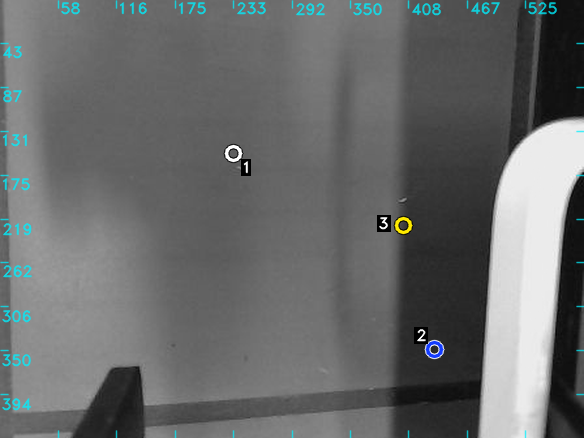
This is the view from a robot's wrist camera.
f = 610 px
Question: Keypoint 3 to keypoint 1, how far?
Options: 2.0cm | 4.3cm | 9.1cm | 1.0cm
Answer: 9.1cm

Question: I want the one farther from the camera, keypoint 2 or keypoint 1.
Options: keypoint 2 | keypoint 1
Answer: keypoint 2

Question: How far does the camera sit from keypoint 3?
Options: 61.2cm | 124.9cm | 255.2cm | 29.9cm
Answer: 29.9cm

